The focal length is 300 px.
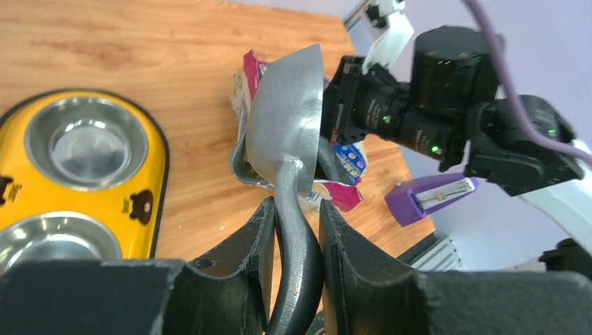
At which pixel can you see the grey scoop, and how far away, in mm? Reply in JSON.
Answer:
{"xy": [283, 136], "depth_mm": 157}

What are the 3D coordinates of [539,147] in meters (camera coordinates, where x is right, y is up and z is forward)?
(0.195, 0.019, 0.245)

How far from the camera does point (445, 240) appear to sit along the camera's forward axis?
86.9cm

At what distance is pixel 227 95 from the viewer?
2.024 ft

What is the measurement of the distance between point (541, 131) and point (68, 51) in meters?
0.636

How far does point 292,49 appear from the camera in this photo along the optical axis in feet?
2.536

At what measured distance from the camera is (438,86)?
0.809 ft

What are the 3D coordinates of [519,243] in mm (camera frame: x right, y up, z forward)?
(548, -185, 750)

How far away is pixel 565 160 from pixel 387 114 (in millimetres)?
152

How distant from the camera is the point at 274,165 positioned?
160mm

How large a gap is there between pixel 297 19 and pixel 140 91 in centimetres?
48.7

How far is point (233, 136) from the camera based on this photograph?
1.948 ft

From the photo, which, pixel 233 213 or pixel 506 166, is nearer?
pixel 506 166

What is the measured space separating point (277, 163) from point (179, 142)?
1.391ft

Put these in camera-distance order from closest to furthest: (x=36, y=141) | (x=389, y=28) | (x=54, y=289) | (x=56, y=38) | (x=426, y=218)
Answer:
(x=54, y=289), (x=389, y=28), (x=36, y=141), (x=56, y=38), (x=426, y=218)

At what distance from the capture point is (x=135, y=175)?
0.430 m

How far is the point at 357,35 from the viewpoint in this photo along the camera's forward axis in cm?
96.3

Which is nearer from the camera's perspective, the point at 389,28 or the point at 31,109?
the point at 389,28
